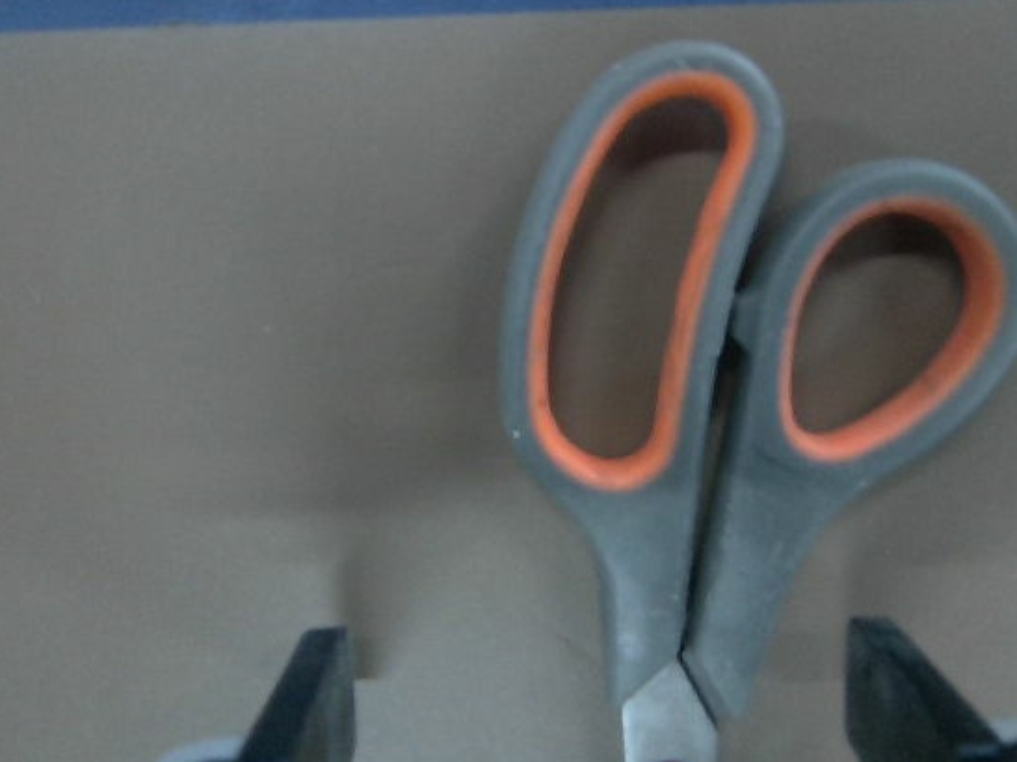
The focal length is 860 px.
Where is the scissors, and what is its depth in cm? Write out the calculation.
Position in the image: (698, 567)
Endpoints: (509, 272), (841, 508)
Size in pixels = √((841 - 509)² + (508 - 272)²) = 407 px
True size ≈ 6.5 cm
Distance from the camera = focal length × true size / size in pixels = 860 × 6.5 / 407 = 13.7 cm
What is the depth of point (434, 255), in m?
0.142
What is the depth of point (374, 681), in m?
0.152
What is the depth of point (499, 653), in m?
0.151
